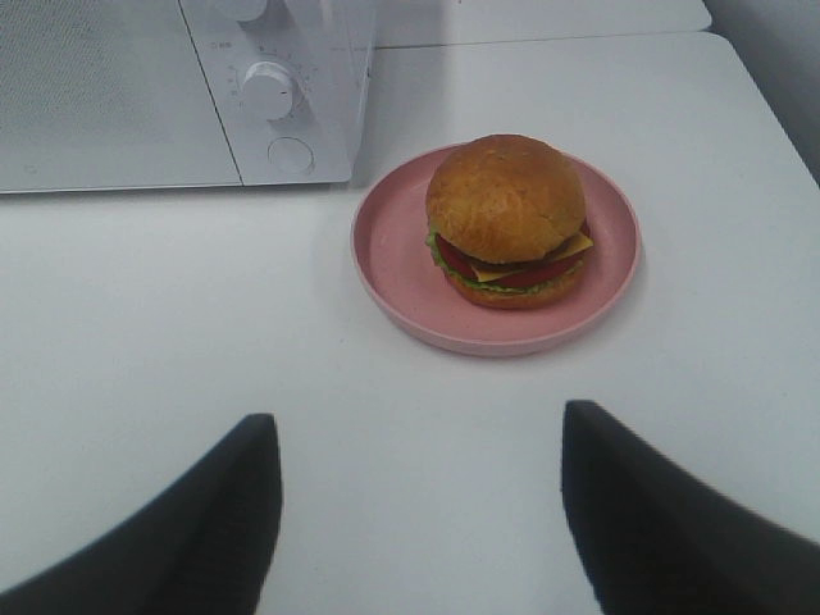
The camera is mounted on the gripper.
jaws-to-white microwave seen at (x=142, y=89) translation (millimeters; positive means right and down and forward): (-185, -38, 388)
approach-axis distance from the gripper tips to the pink plate seen at (x=392, y=262) (millimeters): 353
the burger seen at (x=510, y=221) distance to camera (millimeters): 385
the burger seen at (x=510, y=221) left/right from fingers (millimeters; count right as positive): 66
hand lateral shift for the pink plate seen at (x=392, y=262) (millimeters; use signs: + is right): -6
